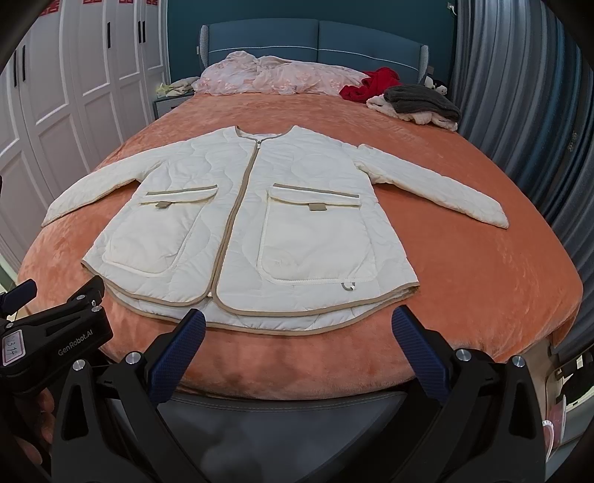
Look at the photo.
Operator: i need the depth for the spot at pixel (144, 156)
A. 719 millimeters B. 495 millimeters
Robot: B
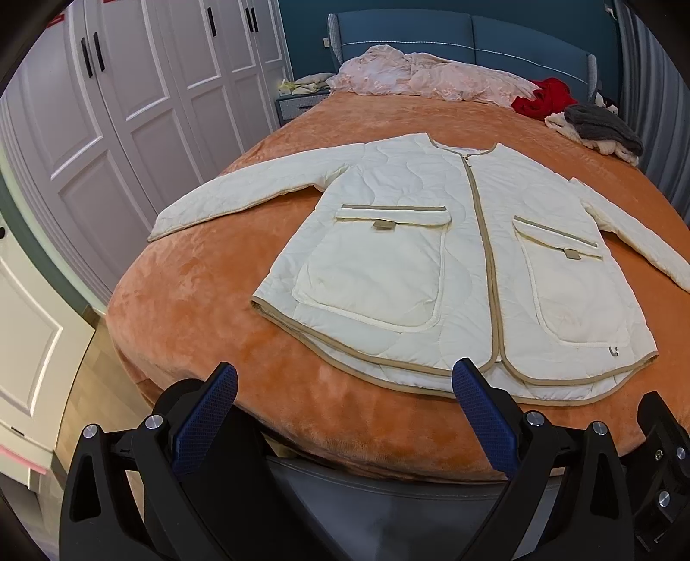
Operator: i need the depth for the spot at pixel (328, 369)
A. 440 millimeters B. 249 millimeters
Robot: B
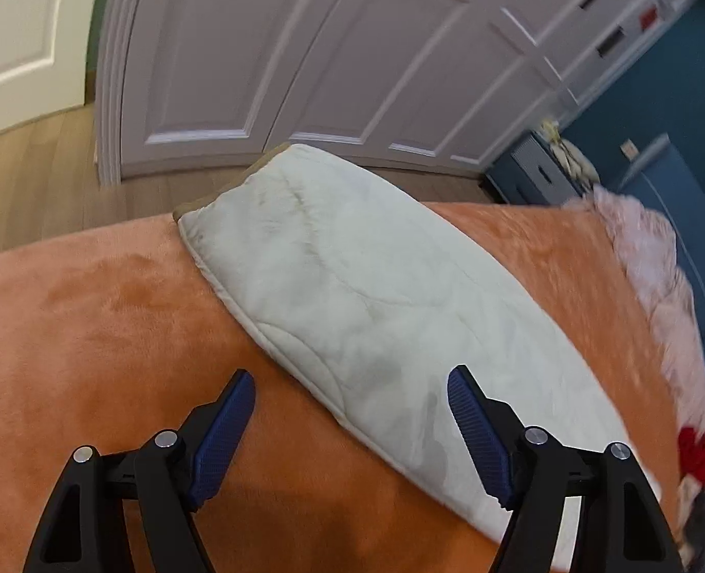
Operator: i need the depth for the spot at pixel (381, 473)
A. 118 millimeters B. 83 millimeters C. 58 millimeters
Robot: A
